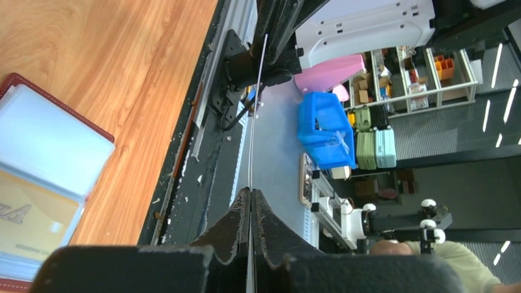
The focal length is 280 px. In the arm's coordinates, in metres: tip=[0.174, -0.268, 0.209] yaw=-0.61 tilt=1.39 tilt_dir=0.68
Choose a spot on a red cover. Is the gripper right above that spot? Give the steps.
Red cover: pixel (5, 284)
Where the gripper would land: (69, 216)
Offset right in the picture ≈ -0.031 m
Offset up in the picture ≈ -0.053 m
Picture right, in the arm's axes = (cos(yaw), sin(yaw)) = (cos(-0.61), sin(-0.61)) = (0.820, -0.573)
Picture up, in the arm's axes = (-sin(yaw), cos(yaw)) = (0.573, 0.820)
Move = offset right · picture right + offset up · picture up = -0.031 · (0.820, -0.573) + (-0.053) · (0.573, 0.820) = (-0.056, -0.026) m
Target = tip + move = (0.174, -0.268) + (-0.056, -0.026) = (0.118, -0.294) m
Distance to move = √((-0.056)² + (-0.026)²) = 0.062 m
Lined up (within 0.02 m)? 0.062 ≥ 0.02, so no
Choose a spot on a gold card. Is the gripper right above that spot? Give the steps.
Gold card: pixel (23, 215)
Where the gripper would land: (69, 216)
Offset right in the picture ≈ -0.034 m
Offset up in the picture ≈ -0.003 m
Picture right, in the arm's axes = (cos(yaw), sin(yaw)) = (cos(-0.61), sin(-0.61)) = (0.820, -0.573)
Picture up, in the arm's axes = (-sin(yaw), cos(yaw)) = (0.573, 0.820)
Move = offset right · picture right + offset up · picture up = -0.034 · (0.820, -0.573) + (-0.003) · (0.573, 0.820) = (-0.030, 0.017) m
Target = tip + move = (0.174, -0.268) + (-0.030, 0.017) = (0.144, -0.251) m
Distance to move = √((-0.030)² + 0.017²) = 0.034 m
Lined up (within 0.02 m)? 0.034 ≥ 0.02, so no
